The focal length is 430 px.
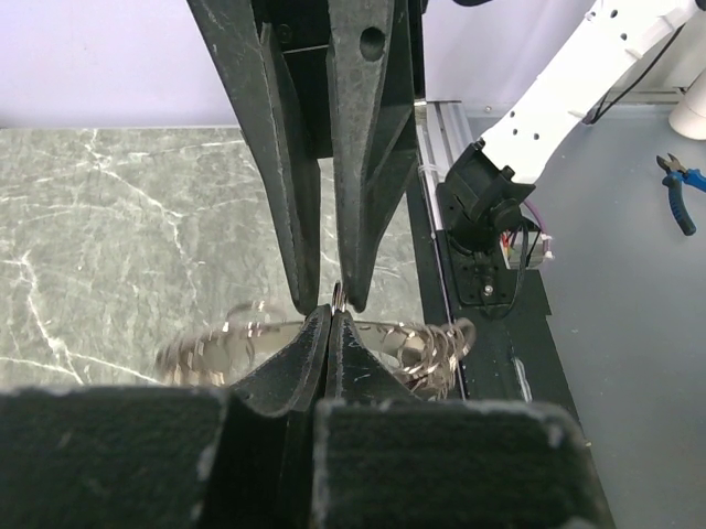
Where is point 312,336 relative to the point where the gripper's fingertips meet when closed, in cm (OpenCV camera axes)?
(-0.4, 0.0, -3.6)

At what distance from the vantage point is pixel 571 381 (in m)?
0.485

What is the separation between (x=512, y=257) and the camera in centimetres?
56.4

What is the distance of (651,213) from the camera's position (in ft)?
2.042

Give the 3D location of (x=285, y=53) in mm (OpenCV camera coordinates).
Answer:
(-23, -74, 149)

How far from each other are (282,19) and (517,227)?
1.608 ft

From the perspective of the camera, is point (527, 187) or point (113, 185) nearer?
point (527, 187)

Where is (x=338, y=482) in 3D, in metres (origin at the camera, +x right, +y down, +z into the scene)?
(-0.001, 0.015, 0.029)

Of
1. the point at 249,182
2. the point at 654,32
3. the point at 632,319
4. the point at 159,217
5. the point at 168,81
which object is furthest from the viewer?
the point at 168,81

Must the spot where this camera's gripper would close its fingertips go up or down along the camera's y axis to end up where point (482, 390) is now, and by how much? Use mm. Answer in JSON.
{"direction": "down", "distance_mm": 119}

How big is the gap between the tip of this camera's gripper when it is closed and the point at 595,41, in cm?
37.9

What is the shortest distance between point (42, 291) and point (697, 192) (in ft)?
3.035

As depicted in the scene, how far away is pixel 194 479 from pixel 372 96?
0.371 feet

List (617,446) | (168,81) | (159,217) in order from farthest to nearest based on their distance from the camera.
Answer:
(168,81) > (159,217) > (617,446)

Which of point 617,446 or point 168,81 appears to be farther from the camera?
point 168,81

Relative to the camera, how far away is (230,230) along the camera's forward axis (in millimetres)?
586

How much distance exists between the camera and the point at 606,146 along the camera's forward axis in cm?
69.6

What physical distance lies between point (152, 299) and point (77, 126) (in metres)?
0.407

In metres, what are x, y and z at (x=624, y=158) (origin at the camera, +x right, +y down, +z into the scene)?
(0.437, -0.175, 0.683)

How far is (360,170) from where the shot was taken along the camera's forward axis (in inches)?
5.00

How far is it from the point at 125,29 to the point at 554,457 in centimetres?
75.2

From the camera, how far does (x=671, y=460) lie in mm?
444

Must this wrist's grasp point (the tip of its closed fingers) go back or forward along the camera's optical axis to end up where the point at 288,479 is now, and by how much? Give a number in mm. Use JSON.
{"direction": "back", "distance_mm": 92}

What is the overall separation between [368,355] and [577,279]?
1.776ft

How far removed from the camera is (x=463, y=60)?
68.0 centimetres

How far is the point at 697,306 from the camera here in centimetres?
54.2

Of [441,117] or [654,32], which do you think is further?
[441,117]
